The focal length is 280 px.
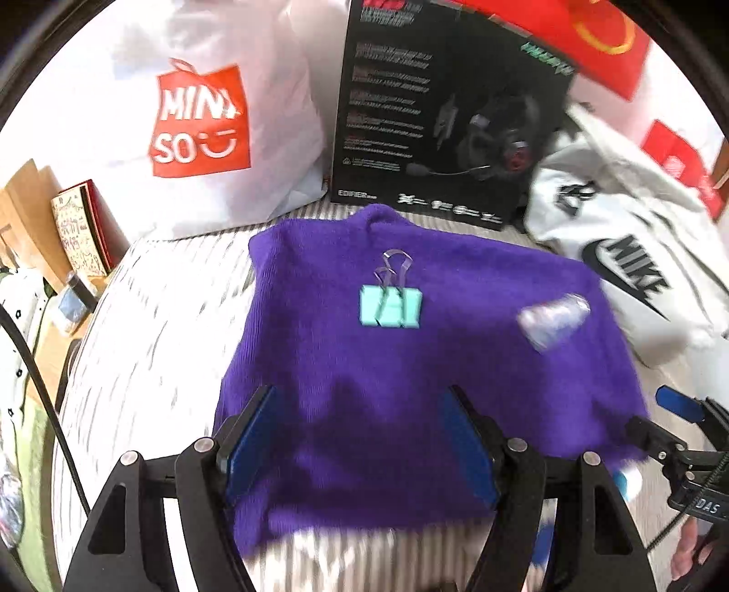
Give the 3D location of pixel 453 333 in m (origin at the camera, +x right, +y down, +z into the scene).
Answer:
(0.070, 0.013, 0.204)

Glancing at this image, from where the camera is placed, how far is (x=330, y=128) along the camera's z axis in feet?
0.724

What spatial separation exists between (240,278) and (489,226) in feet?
0.895

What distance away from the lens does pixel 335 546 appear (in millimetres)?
121

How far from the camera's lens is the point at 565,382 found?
19.0cm

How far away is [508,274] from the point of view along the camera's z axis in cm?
23.5

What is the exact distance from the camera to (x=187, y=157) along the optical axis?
146 mm

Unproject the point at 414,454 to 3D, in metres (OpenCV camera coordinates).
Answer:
(0.033, 0.084, 0.154)

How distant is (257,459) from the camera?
0.082 meters

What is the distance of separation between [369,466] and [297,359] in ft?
0.266

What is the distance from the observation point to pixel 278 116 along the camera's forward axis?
0.154 meters

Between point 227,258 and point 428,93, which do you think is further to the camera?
point 227,258

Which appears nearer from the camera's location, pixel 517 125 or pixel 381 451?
pixel 381 451

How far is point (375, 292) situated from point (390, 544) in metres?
0.166

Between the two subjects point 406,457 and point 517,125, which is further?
point 517,125

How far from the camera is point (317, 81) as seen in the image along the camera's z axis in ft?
0.573

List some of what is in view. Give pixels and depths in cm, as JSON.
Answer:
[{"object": "striped bedding", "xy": [151, 318], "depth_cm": 18.7}, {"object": "mint-green binder clip", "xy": [391, 307], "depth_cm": 19.6}, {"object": "thin white plastic shopping bag", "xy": [201, 118], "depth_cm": 12.4}, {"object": "black cardboard headset box", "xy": [447, 109], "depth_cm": 18.5}, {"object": "fuzzy purple knitted cloth", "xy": [410, 364], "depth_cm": 18.7}]

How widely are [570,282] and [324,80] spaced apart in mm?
307
